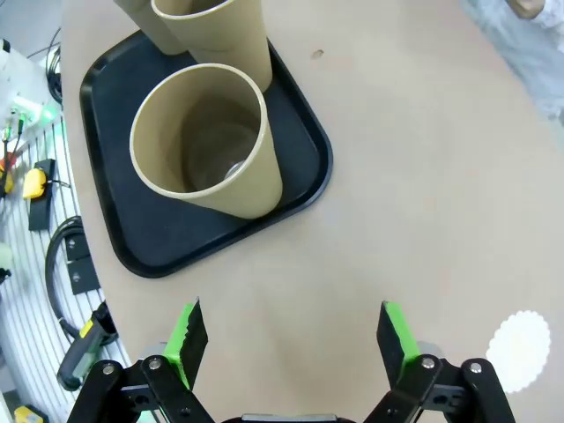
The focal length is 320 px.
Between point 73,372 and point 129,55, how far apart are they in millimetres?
530

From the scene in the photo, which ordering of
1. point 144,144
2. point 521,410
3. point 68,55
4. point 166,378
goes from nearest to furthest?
point 166,378 < point 144,144 < point 521,410 < point 68,55

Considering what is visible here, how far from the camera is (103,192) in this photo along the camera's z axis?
0.342 m

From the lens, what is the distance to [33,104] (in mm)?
515

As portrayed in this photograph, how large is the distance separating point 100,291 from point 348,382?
0.435m

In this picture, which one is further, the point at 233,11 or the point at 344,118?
the point at 344,118

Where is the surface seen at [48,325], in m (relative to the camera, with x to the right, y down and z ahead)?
(-0.473, 0.211, 0.493)

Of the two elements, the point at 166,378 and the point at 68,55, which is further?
the point at 68,55

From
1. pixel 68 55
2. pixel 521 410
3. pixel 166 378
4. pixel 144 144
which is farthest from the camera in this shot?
pixel 68 55

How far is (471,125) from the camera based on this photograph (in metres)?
0.312

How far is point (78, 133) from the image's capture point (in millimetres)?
368

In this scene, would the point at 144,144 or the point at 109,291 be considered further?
the point at 109,291

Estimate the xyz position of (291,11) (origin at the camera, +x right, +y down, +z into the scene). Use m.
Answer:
(0.010, -0.274, 0.358)

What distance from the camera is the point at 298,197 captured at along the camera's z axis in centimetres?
32.0

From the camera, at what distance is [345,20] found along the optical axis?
347 mm

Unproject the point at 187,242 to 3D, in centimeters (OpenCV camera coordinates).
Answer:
(-10.2, 2.3, 32.8)

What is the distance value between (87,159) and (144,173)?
0.857ft

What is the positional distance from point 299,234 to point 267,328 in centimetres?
9.9

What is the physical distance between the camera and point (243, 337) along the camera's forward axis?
309mm

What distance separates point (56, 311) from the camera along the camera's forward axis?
0.486m

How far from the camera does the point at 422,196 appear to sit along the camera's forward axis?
1.012ft

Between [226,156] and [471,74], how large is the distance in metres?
0.314

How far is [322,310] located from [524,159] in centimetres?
29.6
